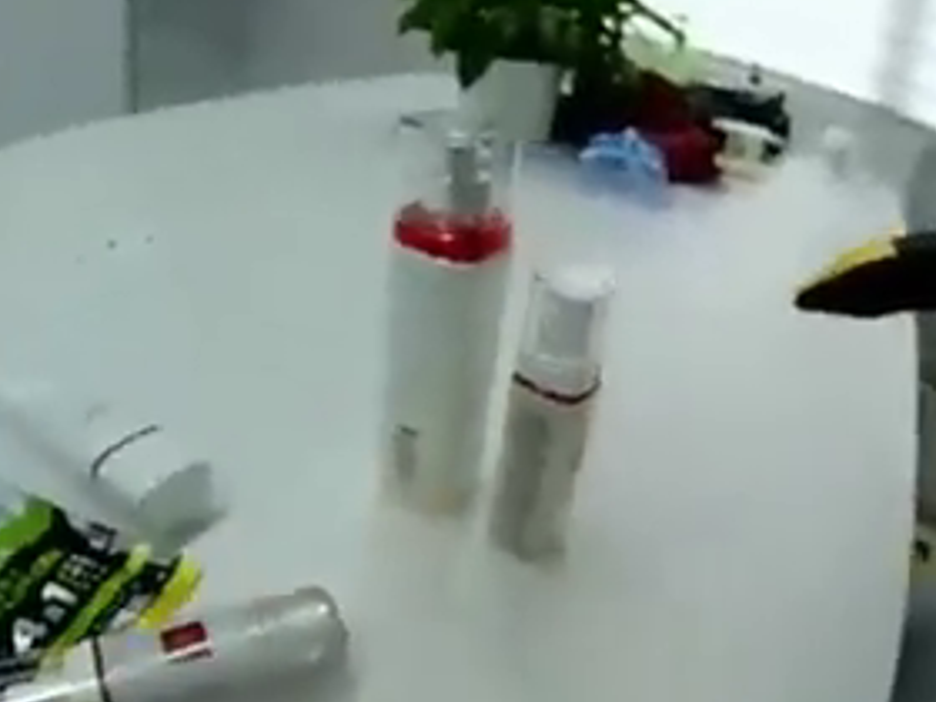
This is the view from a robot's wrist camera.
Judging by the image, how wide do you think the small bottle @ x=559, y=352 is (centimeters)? 2.9 cm
